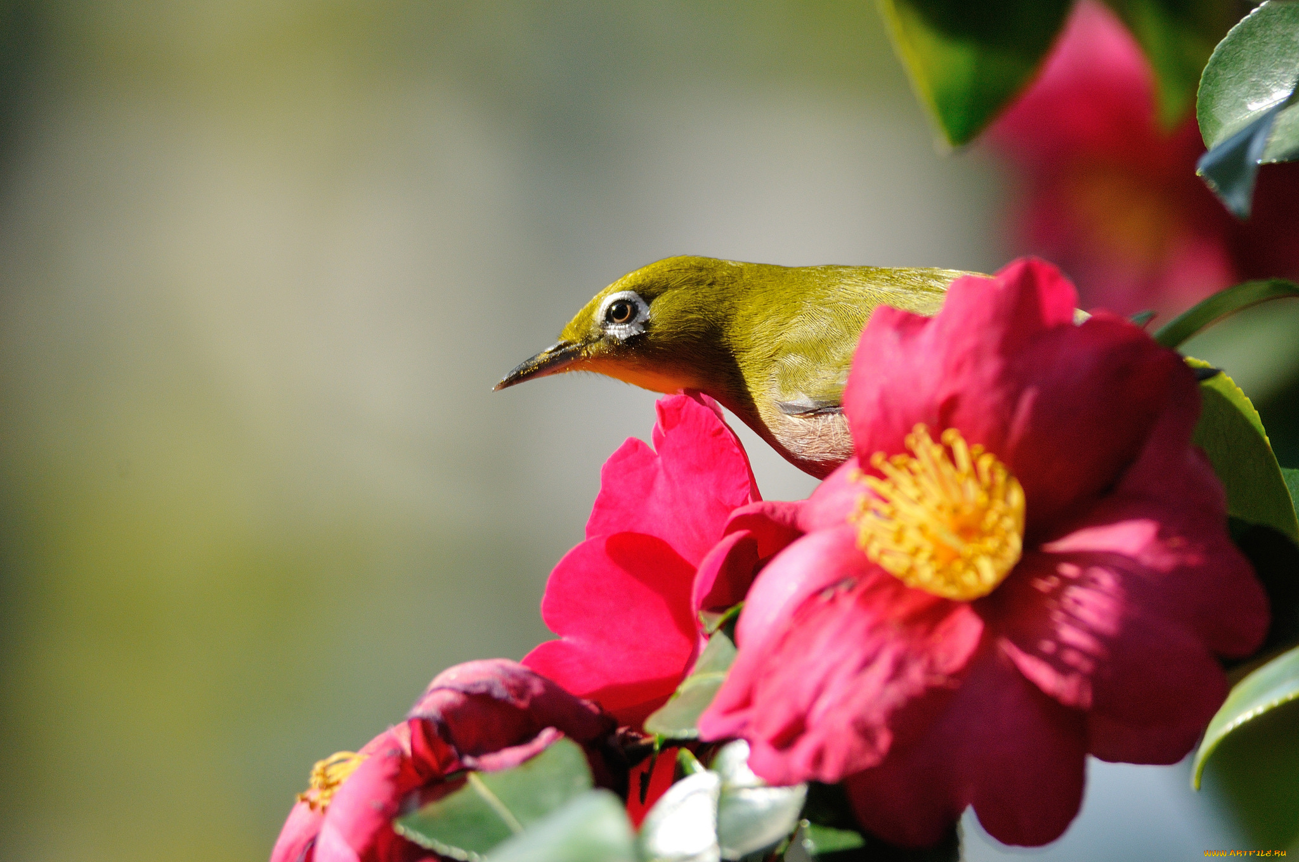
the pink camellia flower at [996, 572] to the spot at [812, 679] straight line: 23 mm
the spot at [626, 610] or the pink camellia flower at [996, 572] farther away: the spot at [626, 610]
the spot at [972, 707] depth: 162 mm
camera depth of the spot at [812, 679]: 161 mm
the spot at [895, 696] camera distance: 159 mm
